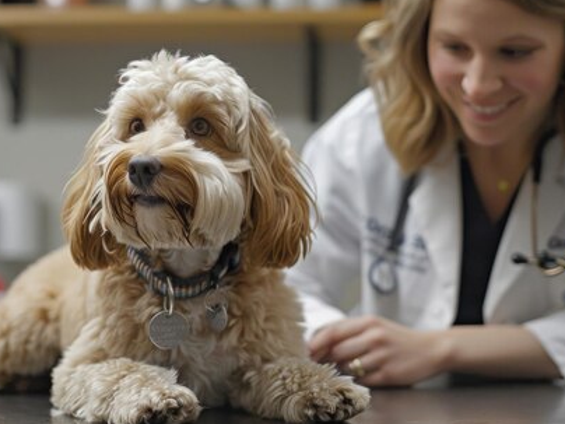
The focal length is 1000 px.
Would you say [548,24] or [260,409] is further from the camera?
[548,24]

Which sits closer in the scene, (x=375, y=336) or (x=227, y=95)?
(x=227, y=95)

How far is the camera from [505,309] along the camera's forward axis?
1.55m

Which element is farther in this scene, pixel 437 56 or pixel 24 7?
pixel 24 7

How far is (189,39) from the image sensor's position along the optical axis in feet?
9.40

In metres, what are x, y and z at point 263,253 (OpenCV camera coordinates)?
(-0.02, 0.04, 1.04)

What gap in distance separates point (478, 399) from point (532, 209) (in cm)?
38

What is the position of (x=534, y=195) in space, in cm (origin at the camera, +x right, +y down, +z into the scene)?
(38, -3, 151)

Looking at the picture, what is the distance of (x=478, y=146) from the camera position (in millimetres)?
1591

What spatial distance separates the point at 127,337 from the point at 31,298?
0.83 feet

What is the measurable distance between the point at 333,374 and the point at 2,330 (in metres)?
0.45

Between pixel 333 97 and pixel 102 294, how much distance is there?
1.89m

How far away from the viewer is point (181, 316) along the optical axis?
40.9 inches

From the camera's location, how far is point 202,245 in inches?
39.5

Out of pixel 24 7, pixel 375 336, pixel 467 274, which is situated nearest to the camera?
pixel 375 336

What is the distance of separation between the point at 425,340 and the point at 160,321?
48cm

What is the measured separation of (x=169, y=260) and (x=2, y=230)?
1.85m

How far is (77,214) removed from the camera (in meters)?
1.03

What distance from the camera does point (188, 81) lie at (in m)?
1.01

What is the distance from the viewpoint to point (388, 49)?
1.57 metres

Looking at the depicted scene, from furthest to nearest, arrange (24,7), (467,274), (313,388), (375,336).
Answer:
(24,7) > (467,274) > (375,336) > (313,388)

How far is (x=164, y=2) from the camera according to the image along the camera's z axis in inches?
106

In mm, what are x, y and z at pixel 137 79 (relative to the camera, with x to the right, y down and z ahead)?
(-148, -136, 1028)
